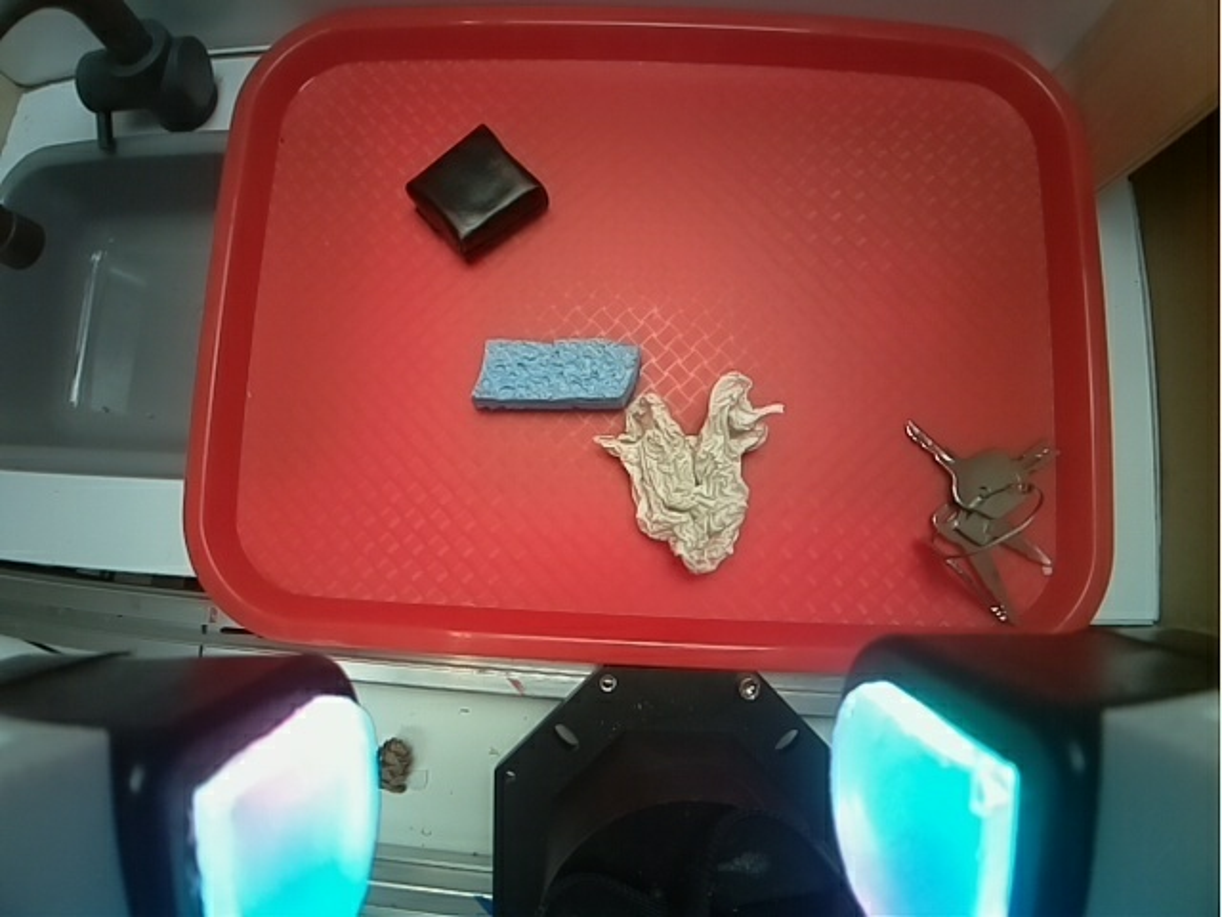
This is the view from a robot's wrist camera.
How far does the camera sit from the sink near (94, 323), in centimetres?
30.4 centimetres.

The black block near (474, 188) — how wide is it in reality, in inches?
1.9 inches.

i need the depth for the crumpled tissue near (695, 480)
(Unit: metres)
0.259 metres.

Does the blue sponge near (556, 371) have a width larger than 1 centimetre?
Yes.

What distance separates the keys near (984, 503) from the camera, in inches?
10.7 inches.

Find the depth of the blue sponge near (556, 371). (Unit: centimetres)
27.2 centimetres.

